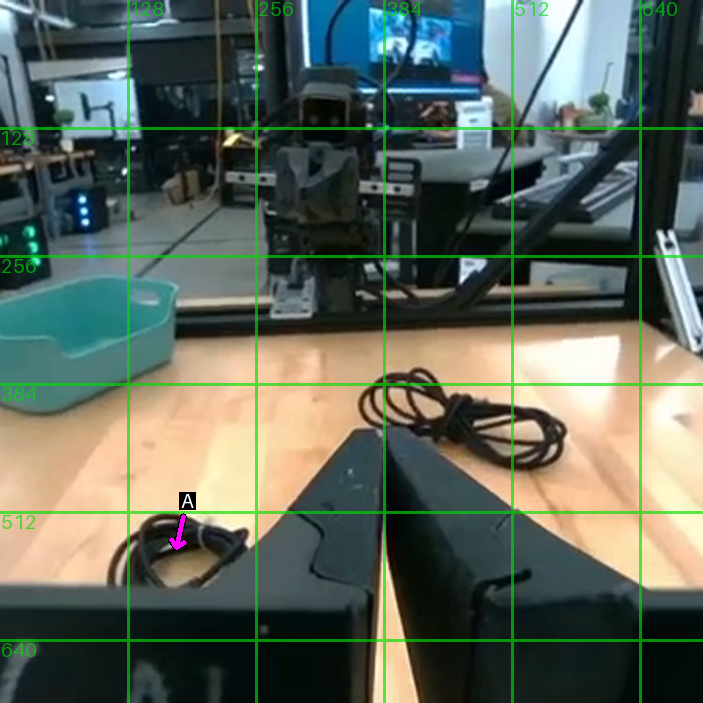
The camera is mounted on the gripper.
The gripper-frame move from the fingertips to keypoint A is 9.4 cm to the left, 17.7 cm down and 21.5 cm forward.
